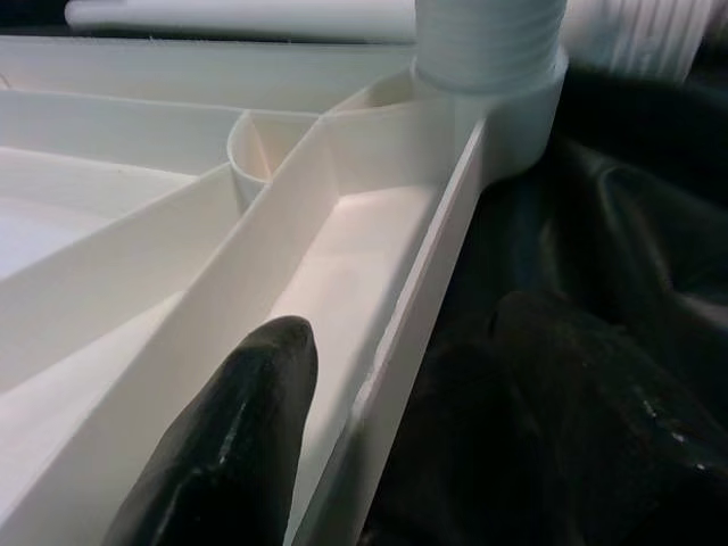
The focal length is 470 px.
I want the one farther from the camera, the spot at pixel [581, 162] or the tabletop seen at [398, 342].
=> It would be the spot at pixel [581, 162].
